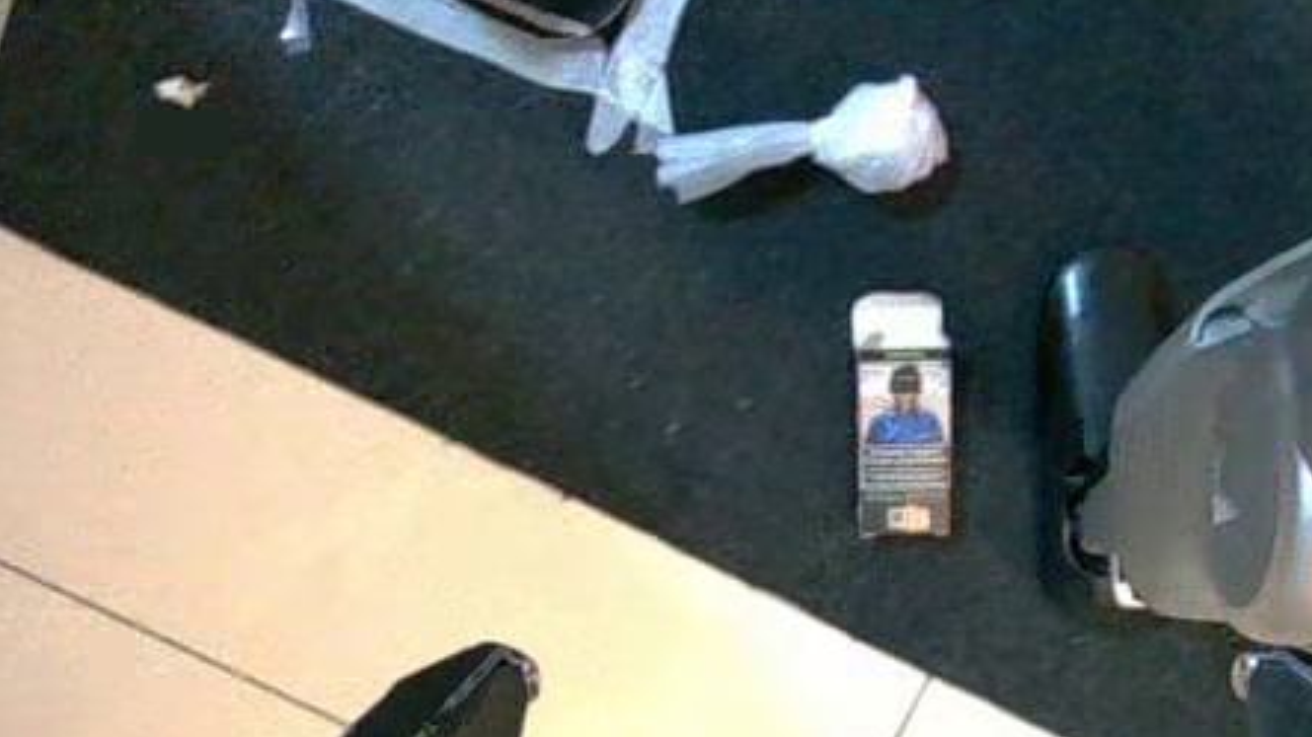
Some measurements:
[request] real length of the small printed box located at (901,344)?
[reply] about 12.2cm
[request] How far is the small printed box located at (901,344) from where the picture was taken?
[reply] about 59.8cm
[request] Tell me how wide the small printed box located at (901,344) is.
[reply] about 4.8cm
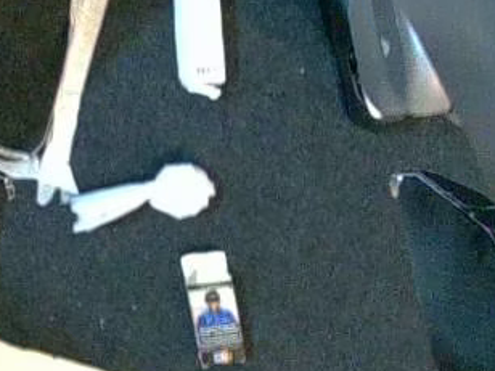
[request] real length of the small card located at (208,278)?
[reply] about 12.2cm
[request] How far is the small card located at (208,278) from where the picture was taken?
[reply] about 64.7cm
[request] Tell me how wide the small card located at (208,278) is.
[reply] about 4.7cm
